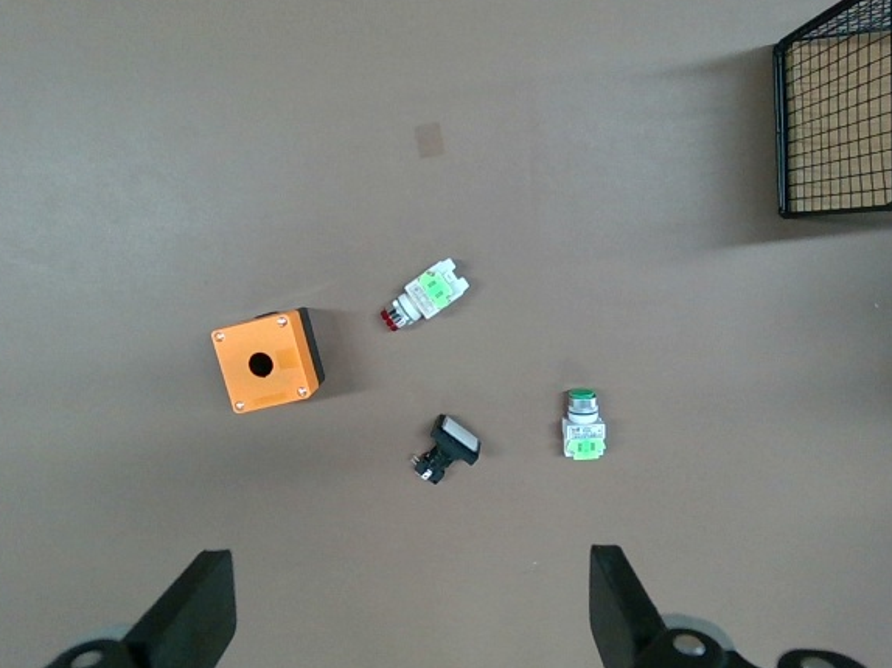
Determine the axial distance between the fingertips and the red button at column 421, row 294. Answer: 39.1 centimeters.
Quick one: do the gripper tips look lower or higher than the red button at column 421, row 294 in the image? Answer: Lower.
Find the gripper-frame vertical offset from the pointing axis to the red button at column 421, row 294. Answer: Up 6.2 centimeters.
